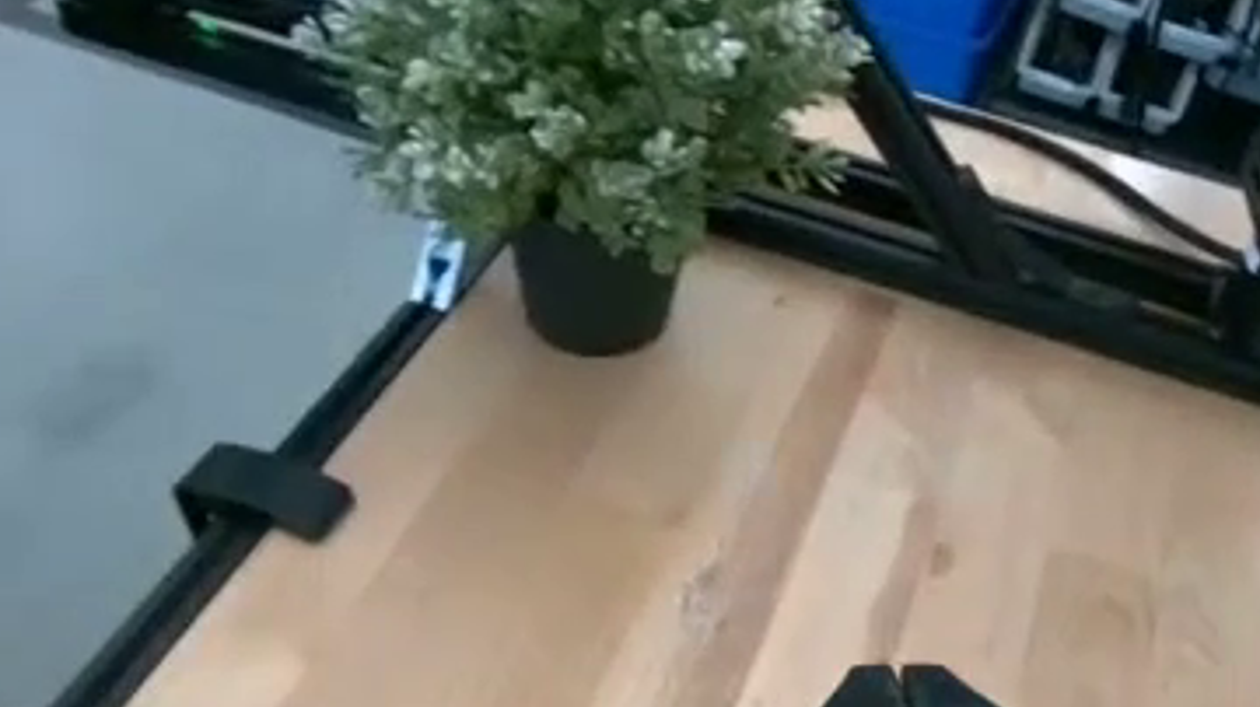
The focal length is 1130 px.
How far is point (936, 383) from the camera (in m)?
0.516
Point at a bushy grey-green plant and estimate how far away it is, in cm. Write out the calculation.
Pixel: (586, 40)
Opposite edges: (351, 75), (848, 75)
Size in pixels = 848 - 351 = 497 px
Actual size: about 17.2 cm
Distance from the camera = focal length * actual size / size in pixels = 1130 * 17.2 / 497 = 39.1 cm
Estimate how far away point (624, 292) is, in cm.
46.1
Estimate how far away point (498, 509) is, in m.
0.435
